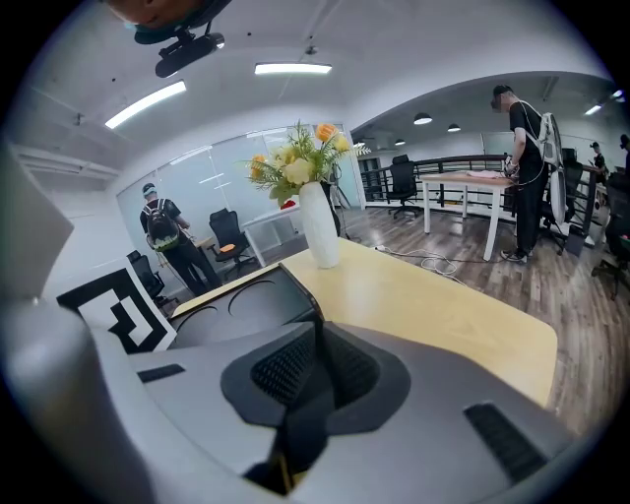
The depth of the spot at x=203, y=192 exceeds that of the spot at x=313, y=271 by 1.84m.
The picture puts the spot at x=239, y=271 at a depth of 2.14m.
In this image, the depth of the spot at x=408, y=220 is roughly 2.25m.
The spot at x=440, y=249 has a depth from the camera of 1.31m.
